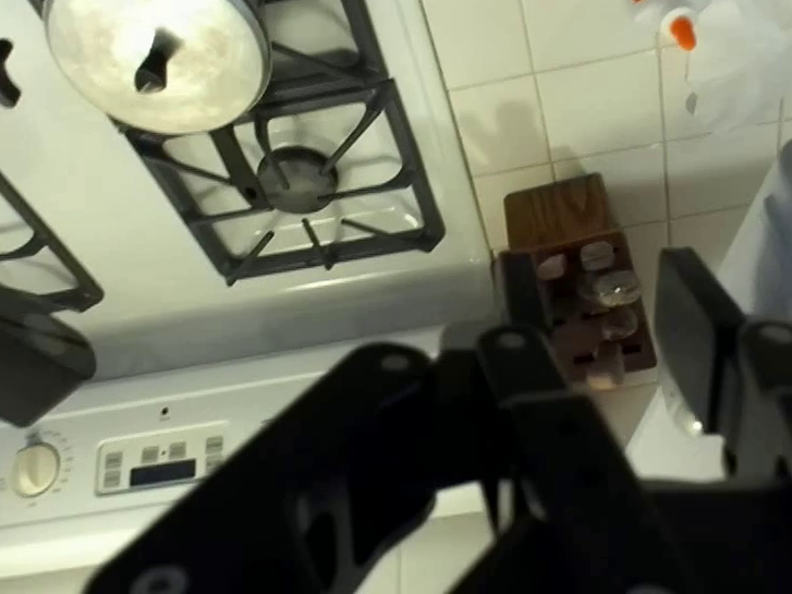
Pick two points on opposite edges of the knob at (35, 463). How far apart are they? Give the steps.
Actual span: about 5.3 cm
Opposite edges: (35, 443), (35, 496)
Span in the image = 496 - 443 = 53 px
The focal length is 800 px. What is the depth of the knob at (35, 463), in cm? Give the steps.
Depth = focal length * actual span / span in the image = 800 * 5.3 / 53 = 80.0 cm
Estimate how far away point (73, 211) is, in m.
0.833
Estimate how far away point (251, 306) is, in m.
0.955
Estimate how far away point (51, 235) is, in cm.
85.6
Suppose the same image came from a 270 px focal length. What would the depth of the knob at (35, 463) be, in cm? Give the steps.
Depth = focal length * actual span / span in the image = 270 * 5.3 / 53 = 27.0 cm
